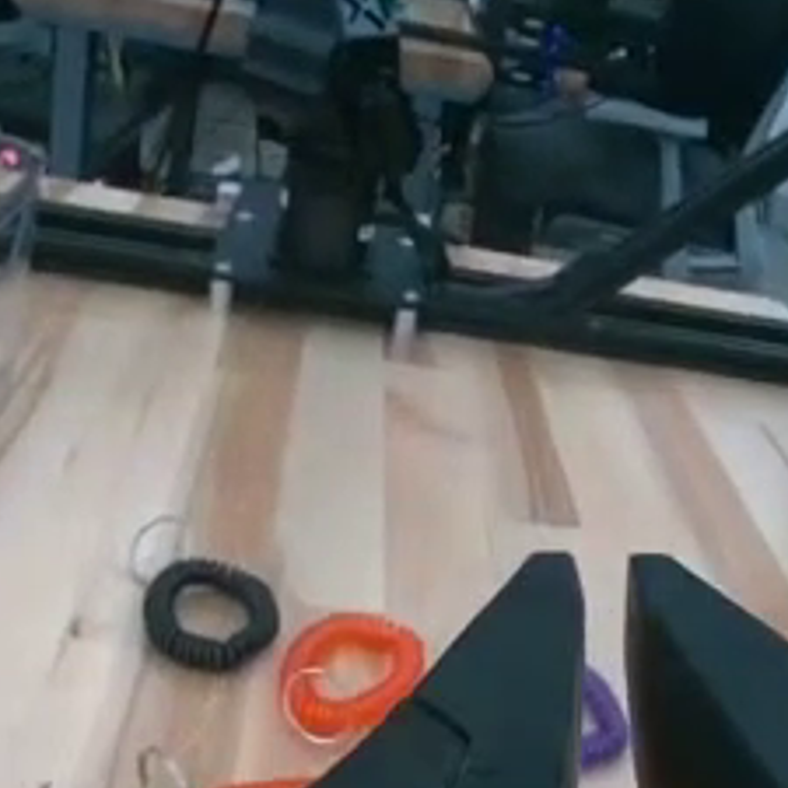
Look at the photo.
1. If the camera image were flipped horizontally, on which side of the black coil would the orange-red coiled keychain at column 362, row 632 appear, right or left?
left
2. Swiping on a touchscreen showing this image from the orange-red coiled keychain straight over to the black coil, would the swipe go left or right?
left
